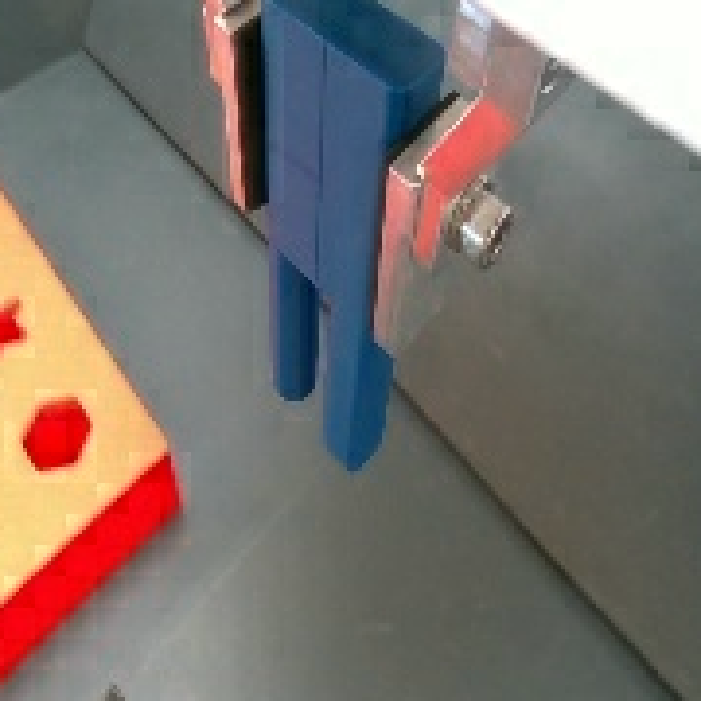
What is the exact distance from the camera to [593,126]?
0.336 meters

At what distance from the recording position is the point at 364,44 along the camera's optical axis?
11.2cm

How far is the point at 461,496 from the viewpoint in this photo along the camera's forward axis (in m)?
0.368

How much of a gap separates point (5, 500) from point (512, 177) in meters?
0.301

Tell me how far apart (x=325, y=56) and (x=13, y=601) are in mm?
253

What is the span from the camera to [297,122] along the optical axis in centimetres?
12.7

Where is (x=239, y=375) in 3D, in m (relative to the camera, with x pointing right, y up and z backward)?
(-0.073, -0.012, -0.393)

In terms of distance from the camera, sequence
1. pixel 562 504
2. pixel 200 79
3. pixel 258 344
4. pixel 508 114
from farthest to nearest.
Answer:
pixel 200 79, pixel 258 344, pixel 562 504, pixel 508 114

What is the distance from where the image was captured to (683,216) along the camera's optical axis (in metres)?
0.316

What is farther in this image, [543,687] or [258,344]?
[258,344]

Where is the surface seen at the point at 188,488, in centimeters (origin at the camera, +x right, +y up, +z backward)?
(-9.6, -6.1, -35.2)

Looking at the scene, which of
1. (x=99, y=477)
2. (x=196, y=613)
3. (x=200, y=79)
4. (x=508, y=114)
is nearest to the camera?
(x=508, y=114)

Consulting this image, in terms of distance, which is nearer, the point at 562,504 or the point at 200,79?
the point at 562,504

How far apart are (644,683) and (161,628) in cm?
25.5

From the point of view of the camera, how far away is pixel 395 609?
0.331 metres

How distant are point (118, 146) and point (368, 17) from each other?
426 millimetres

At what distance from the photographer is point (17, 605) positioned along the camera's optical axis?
27.3cm

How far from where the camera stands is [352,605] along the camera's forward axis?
0.330 meters

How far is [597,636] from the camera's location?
1.102ft

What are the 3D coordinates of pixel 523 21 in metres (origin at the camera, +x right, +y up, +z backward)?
(0.020, 0.028, -0.070)

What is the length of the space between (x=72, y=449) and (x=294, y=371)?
0.198 metres

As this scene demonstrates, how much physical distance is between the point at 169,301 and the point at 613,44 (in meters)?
0.384

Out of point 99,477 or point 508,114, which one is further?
point 99,477
